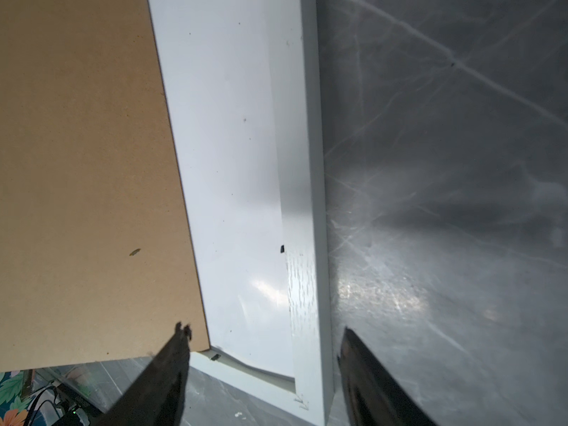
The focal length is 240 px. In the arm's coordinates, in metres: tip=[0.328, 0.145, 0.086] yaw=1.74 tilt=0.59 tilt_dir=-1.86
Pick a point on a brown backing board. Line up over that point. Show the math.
Brown backing board: at (44, 181)
Going straight down, the gripper lands at: (305, 280)
Offset right in the picture ≈ -0.180 m
Offset up in the picture ≈ 0.049 m
Picture right, in the arm's axes = (cos(yaw), sin(yaw)) = (cos(1.74), sin(1.74)) = (-0.168, 0.986)
Picture up, in the arm's axes = (-sin(yaw), cos(yaw)) = (-0.986, -0.168)
Move = offset right × picture right + offset up × picture up = -0.180 × (-0.168, 0.986) + 0.049 × (-0.986, -0.168) = (-0.018, -0.186) m
Goal = tip + move = (0.328, 0.145) + (-0.018, -0.186) = (0.310, -0.041) m
Length of the move = √((-0.018)² + (-0.186)²) = 0.187 m
Lined up to begin with (within 0.02 m)? 0.187 ≥ 0.02, so no
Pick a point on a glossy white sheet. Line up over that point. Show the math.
Glossy white sheet: at (212, 42)
Going straight down, the gripper lands at: (305, 280)
Offset right in the picture ≈ -0.064 m
Offset up in the picture ≈ 0.129 m
Picture right, in the arm's axes = (cos(yaw), sin(yaw)) = (cos(1.74), sin(1.74)) = (-0.168, 0.986)
Picture up, in the arm's axes = (-sin(yaw), cos(yaw)) = (-0.986, -0.168)
Move = offset right × picture right + offset up × picture up = -0.064 × (-0.168, 0.986) + 0.129 × (-0.986, -0.168) = (-0.116, -0.085) m
Goal = tip + move = (0.328, 0.145) + (-0.116, -0.085) = (0.212, 0.060) m
Length of the move = √((-0.116)² + (-0.085)²) = 0.144 m
Lined up to begin with (within 0.02 m)? 0.144 ≥ 0.02, so no
